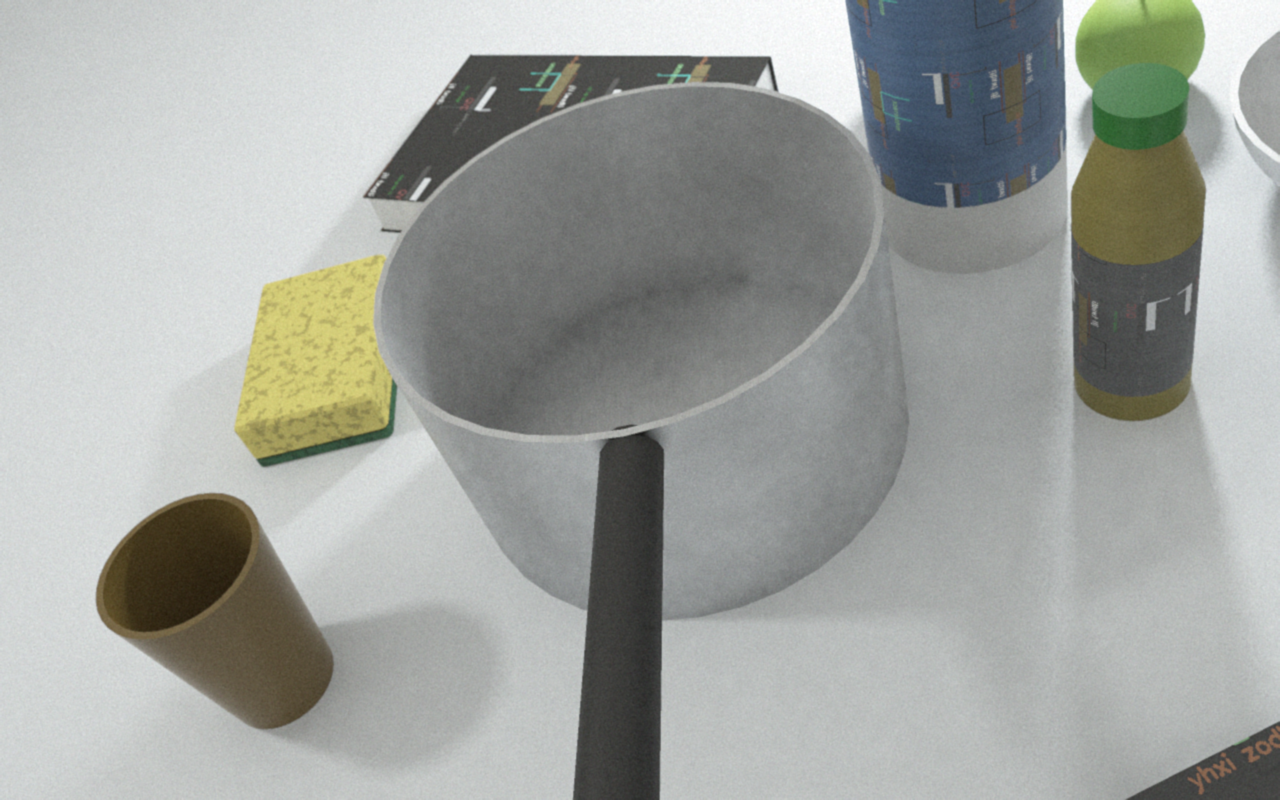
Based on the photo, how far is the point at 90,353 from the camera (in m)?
0.724

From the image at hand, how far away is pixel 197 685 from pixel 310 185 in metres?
0.386

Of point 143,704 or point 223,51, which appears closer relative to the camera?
point 143,704

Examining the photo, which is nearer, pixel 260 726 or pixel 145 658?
pixel 260 726

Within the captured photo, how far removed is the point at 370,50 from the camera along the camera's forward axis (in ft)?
2.883

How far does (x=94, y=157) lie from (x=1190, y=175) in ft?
2.381

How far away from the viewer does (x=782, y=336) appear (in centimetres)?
58.5

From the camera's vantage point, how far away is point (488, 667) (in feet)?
1.670

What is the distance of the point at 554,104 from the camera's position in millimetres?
724

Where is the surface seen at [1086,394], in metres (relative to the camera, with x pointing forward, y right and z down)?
(0.514, 0.181, -0.002)

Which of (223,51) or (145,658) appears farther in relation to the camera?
(223,51)

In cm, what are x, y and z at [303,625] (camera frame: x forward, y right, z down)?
(50.1, -13.3, 8.9)

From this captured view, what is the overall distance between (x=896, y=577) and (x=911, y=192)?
17.9 centimetres

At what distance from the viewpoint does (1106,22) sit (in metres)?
0.604

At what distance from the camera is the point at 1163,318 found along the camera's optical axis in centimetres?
46.6

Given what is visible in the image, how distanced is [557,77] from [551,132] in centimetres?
20.0

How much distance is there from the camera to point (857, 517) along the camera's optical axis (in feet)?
1.638

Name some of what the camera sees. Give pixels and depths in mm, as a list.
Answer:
- sponge (316, 367): 616 mm
- cup (237, 636): 465 mm
